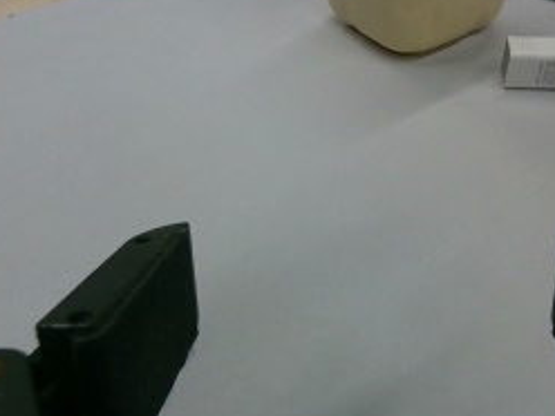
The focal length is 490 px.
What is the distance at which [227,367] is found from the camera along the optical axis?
0.504ft

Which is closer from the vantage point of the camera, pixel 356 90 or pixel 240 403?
pixel 240 403

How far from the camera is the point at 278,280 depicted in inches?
6.84

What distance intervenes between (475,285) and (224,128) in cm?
13.7

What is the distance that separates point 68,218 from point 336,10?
0.607ft

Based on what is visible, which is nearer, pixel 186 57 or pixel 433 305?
pixel 433 305

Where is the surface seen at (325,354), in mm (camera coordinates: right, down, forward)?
(15, 46, 152)

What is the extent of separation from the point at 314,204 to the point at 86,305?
13.3cm

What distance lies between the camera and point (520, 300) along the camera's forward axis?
0.155m

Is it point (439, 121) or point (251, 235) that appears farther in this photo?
point (439, 121)

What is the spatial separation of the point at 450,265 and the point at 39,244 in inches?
6.18

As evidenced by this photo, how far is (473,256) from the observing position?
17.0 centimetres

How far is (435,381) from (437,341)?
1.4 cm

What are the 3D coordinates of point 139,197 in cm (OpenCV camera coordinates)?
(-5.7, -0.4, 21.2)

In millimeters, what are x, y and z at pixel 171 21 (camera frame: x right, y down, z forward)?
(-66, -119, 321)

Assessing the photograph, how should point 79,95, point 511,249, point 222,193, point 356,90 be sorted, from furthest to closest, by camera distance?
point 79,95
point 356,90
point 222,193
point 511,249

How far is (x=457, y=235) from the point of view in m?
0.177

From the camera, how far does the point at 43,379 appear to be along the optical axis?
0.070 metres

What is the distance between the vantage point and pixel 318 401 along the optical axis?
5.59 inches

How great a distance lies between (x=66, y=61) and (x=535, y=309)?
0.280m

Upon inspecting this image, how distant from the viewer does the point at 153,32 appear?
0.314 meters

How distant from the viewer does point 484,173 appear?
0.648ft

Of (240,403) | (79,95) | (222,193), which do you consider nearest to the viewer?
(240,403)
